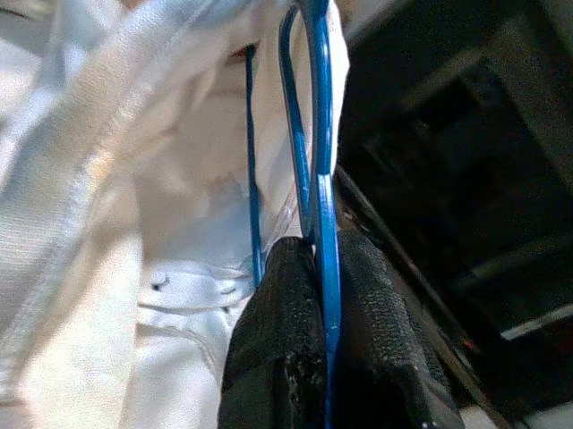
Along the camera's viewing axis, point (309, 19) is 7.4 centimetres out.
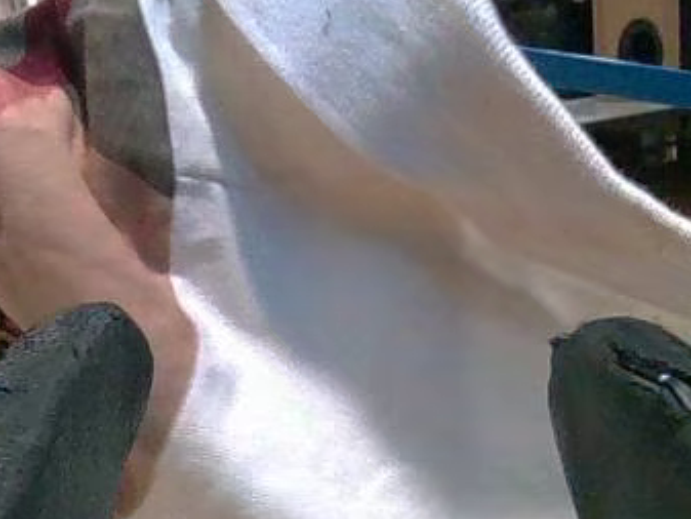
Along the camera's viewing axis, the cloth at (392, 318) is 17.8 centimetres out.
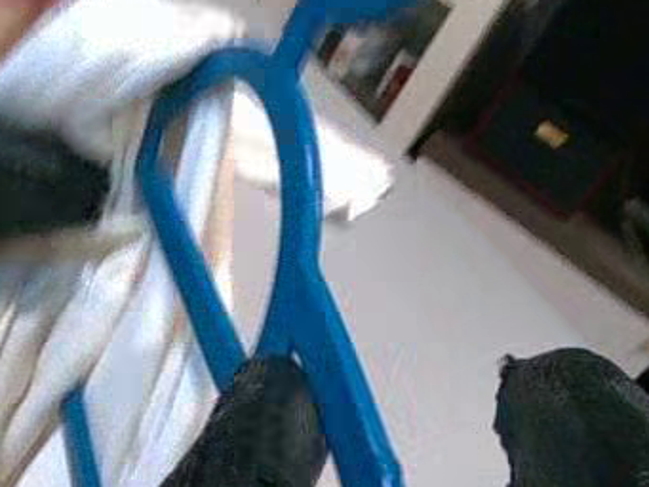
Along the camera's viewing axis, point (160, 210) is 15.9 centimetres out.
